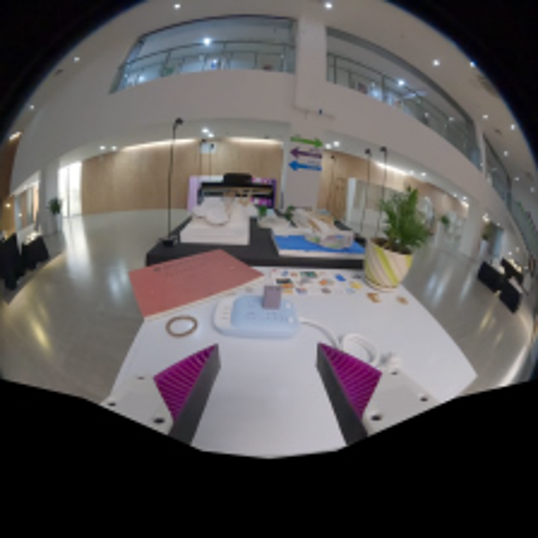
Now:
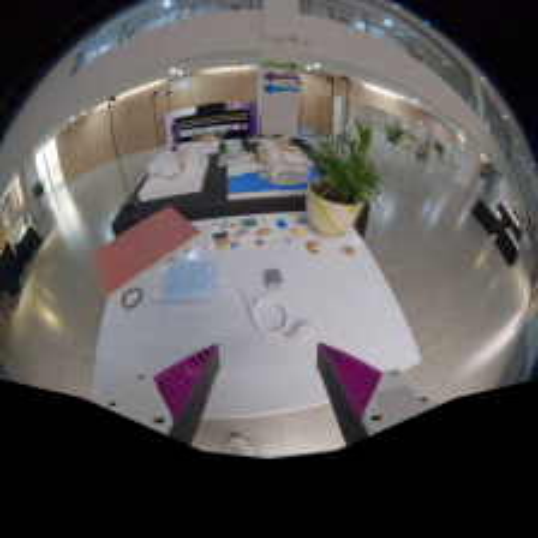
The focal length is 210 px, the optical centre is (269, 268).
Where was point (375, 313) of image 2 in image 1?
[439, 346]
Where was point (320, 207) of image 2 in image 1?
[383, 258]
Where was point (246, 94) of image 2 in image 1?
[268, 171]
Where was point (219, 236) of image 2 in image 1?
[283, 282]
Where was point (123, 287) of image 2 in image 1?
[169, 312]
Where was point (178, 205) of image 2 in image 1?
[227, 252]
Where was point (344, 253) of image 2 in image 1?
[400, 303]
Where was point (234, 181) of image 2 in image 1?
[281, 240]
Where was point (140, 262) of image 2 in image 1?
[193, 292]
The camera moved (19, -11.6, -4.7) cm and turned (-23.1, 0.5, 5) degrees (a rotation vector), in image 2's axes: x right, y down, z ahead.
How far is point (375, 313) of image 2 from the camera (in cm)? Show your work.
Same point in image 1: (439, 346)
Lens distortion: too large to triangulate
Depth by eye ≈ 48.6 cm
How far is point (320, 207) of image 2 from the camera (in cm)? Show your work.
Same point in image 1: (383, 258)
Lens distortion: too large to triangulate
Depth by eye ≈ 57.1 cm
